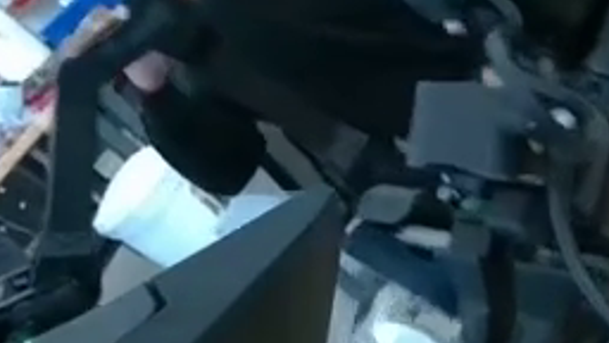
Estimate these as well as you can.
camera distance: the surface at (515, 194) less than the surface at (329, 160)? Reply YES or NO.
YES
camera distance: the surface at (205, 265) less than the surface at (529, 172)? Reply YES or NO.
YES
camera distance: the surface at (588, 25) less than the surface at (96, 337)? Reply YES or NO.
NO
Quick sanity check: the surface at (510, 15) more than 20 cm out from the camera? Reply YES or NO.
YES
